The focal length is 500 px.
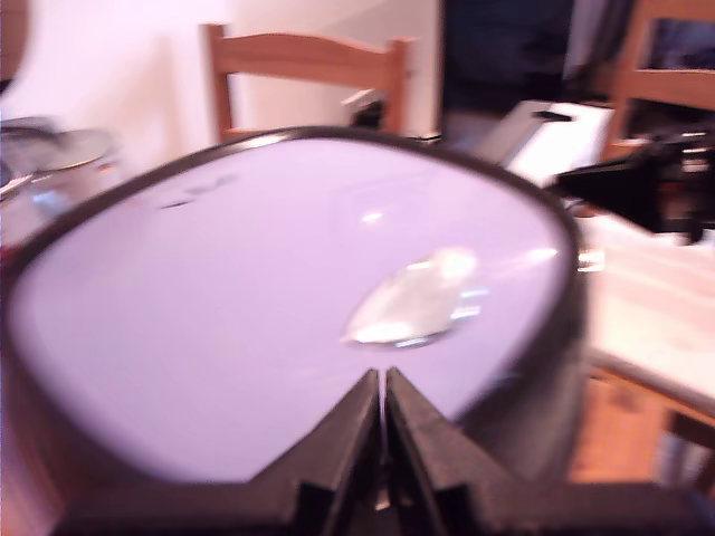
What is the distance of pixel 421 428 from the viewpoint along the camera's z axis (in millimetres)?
96

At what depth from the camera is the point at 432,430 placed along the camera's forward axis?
0.096 m

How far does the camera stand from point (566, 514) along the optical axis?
0.052 metres

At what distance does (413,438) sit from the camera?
3.64 inches

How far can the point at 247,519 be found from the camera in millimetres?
54

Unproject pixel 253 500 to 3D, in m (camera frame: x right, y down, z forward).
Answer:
(-0.012, 0.026, 0.056)

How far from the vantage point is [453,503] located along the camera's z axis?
2.49 inches

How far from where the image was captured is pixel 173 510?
0.055 metres

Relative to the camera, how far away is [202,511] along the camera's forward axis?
5.5 cm

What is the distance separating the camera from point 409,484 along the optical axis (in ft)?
0.308
